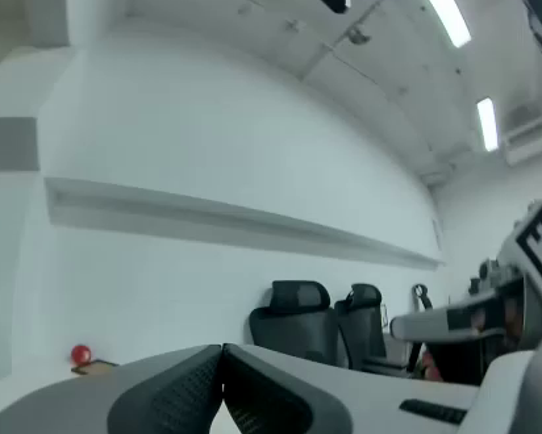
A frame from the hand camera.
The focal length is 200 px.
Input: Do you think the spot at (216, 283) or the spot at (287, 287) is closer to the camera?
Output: The spot at (216, 283)
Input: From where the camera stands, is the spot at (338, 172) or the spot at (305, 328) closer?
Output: The spot at (305, 328)
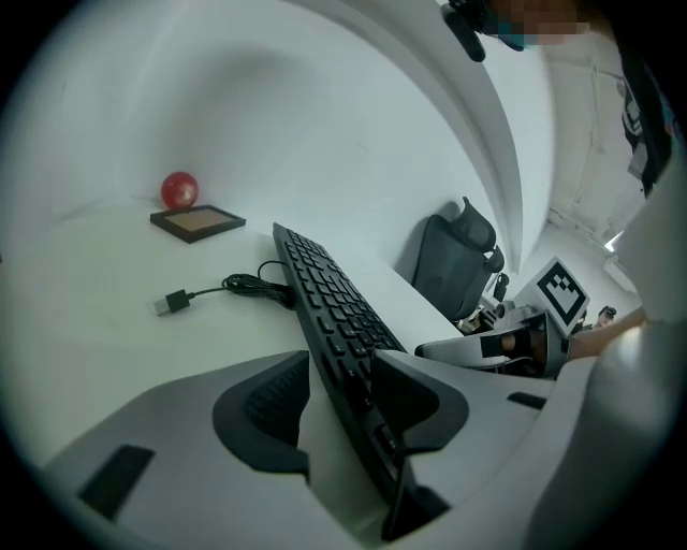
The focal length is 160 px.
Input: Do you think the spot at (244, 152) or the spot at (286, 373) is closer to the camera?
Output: The spot at (286, 373)
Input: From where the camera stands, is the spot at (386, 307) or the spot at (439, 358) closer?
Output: The spot at (439, 358)
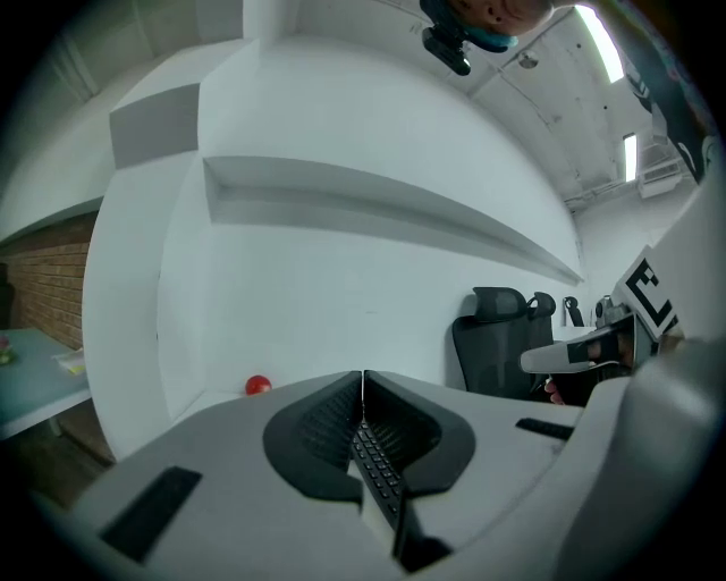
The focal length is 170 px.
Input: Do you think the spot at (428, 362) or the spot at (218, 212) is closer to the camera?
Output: The spot at (218, 212)
